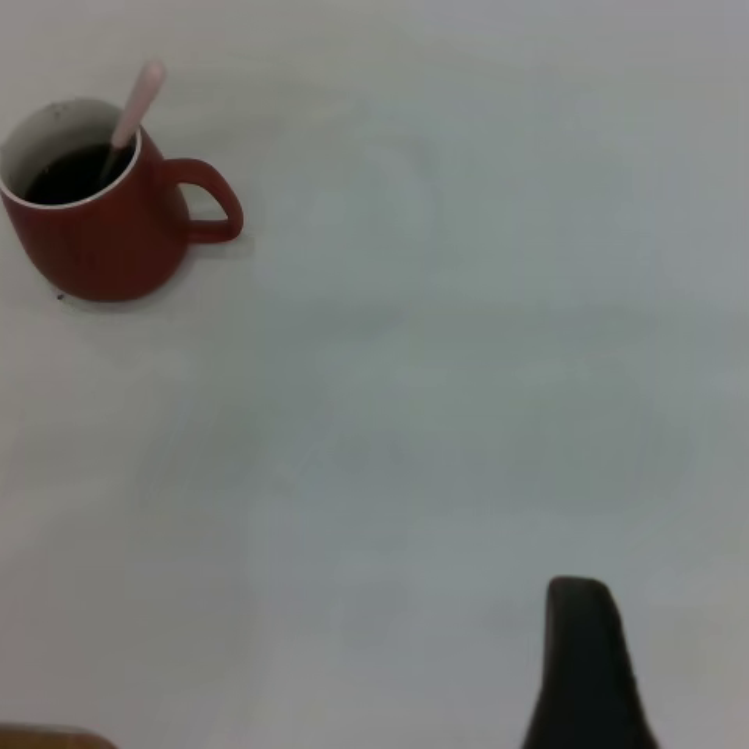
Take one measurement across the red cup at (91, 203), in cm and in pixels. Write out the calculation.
Actual size ≈ 9.2 cm
Endpoints: (24, 247), (162, 158)
Size in the image = sqrt((162 - 24)^2 + (247 - 158)^2) = 164 px
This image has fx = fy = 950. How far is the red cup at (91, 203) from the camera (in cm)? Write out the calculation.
Depth = focal length * actual size / size in the image = 950 * 9.2 / 164 = 53.3 cm
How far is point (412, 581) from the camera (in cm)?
47.9
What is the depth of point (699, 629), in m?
0.465
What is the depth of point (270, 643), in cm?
46.5
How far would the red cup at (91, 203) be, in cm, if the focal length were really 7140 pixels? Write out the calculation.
Depth = focal length * actual size / size in the image = 7140 * 9.2 / 164 = 400.5 cm
